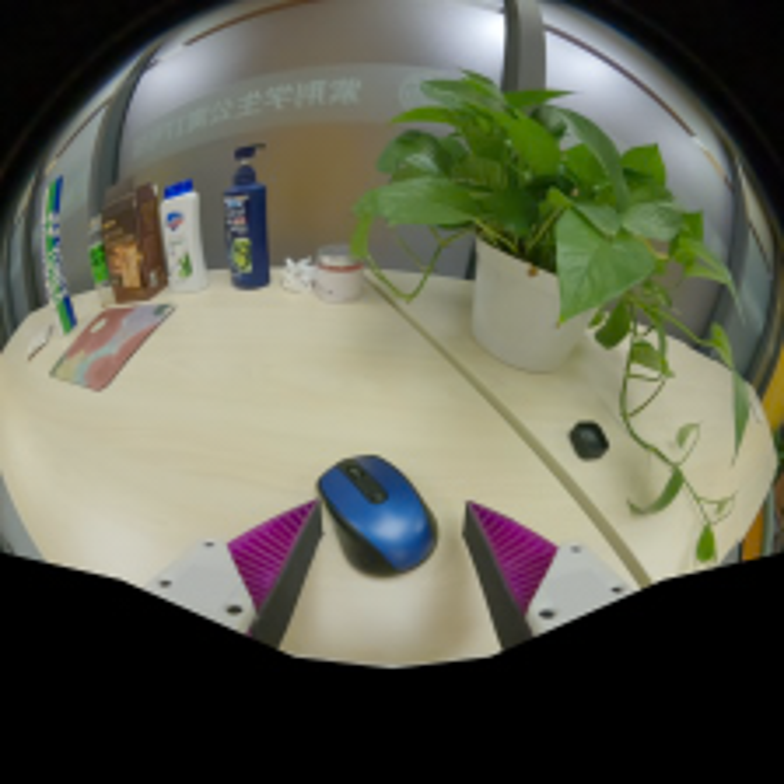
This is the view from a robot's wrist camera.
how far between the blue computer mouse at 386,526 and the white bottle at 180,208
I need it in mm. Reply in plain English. The 3D distance between the blue computer mouse at 386,526 and the white bottle at 180,208 comes to 515 mm.
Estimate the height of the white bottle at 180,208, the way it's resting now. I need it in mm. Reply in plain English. The white bottle at 180,208 rises 185 mm from the table.
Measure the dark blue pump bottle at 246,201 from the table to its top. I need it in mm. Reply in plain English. The dark blue pump bottle at 246,201 rises 179 mm from the table.
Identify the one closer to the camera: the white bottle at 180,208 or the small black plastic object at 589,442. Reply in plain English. Depth-wise, of the white bottle at 180,208 and the small black plastic object at 589,442, the nearer is the small black plastic object.
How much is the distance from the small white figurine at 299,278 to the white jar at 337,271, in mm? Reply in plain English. The small white figurine at 299,278 and the white jar at 337,271 are 84 mm apart.
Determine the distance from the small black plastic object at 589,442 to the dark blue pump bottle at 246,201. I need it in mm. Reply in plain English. Going straight from the small black plastic object at 589,442 to the dark blue pump bottle at 246,201 covers 520 mm.
